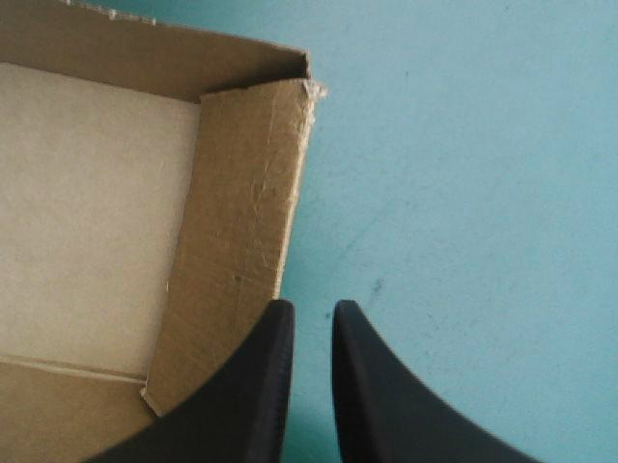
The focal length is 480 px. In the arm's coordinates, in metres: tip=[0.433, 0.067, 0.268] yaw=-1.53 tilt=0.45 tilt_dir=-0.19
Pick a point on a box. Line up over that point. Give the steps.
Box: at (153, 139)
Going straight down, the gripper lands at: (276, 281)
Gap right in the image: about -0.079 m
Gap up in the image: about 0.086 m
Image right, in the arm's axes = (cos(yaw), sin(yaw)) = (cos(-1.53), sin(-1.53)) = (0.041, -0.999)
Image up, in the arm's axes = (-sin(yaw), cos(yaw)) = (0.999, 0.041)
Move = gap right * image right + gap up * image up = -0.079 * (0.041, -0.999) + 0.086 * (0.999, 0.041) = (0.083, 0.082) m
Target = tip + move = (0.433, 0.067) + (0.083, 0.082) = (0.516, 0.149) m
Distance to move = sqrt(0.083^2 + 0.082^2) = 0.117 m
Lined up already (within 0.02 m)? 0.117 >= 0.02, so no
